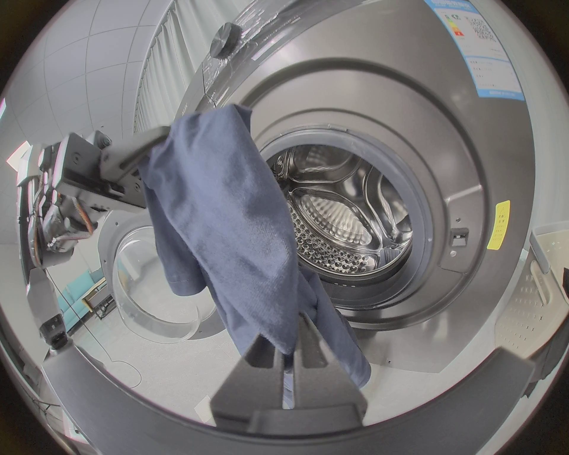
> Give me the range from the camera to point [396, 175]. Report lengths in centimeters. Return JSON.
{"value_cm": 12.7}
> is point [308, 163] closer than 100 cm to the camera
Return JSON.
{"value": true}
> What's the depth of point [354, 143] in this frame in centimeters? Return JSON.
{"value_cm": 13.6}
> I want to know how far point [338, 305] is from the camera. Report lengths in centimeters. Return JSON.
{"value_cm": 28.3}
> How far away does point [291, 173] sit from the point where this was shot in centimeters? Return JSON.
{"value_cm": 54.0}
